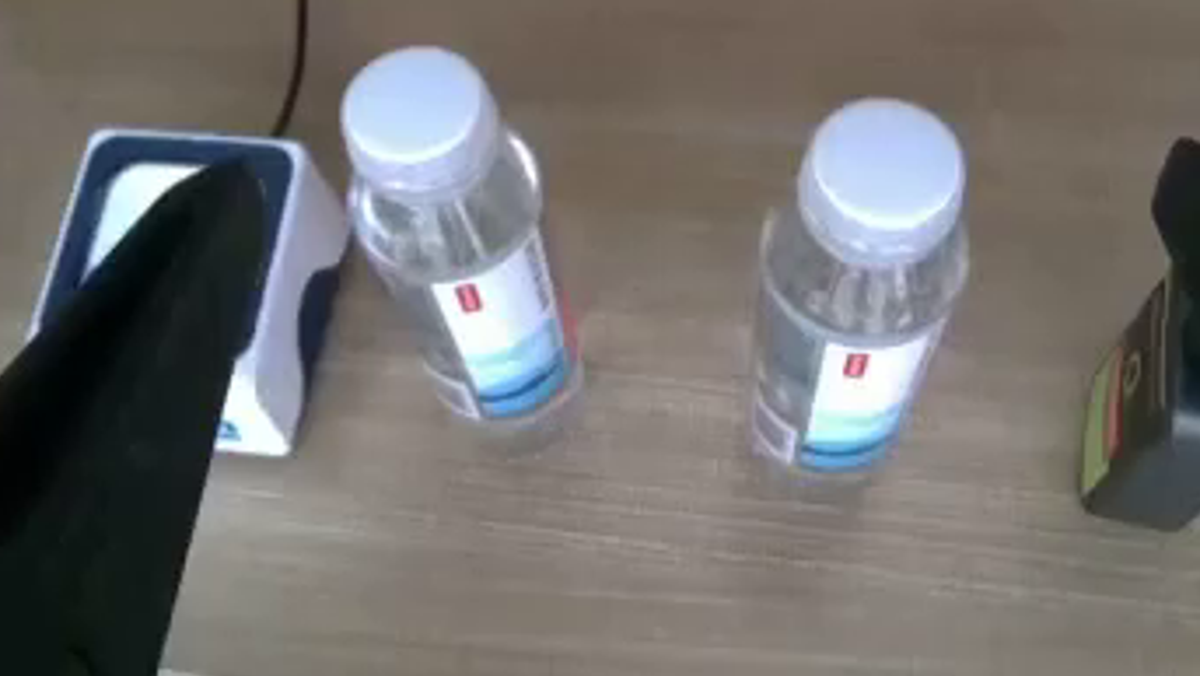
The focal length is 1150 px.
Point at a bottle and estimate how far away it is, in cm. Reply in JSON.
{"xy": [865, 250], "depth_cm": 27.5}
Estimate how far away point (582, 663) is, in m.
0.424
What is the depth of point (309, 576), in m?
0.443
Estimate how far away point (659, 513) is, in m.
0.450
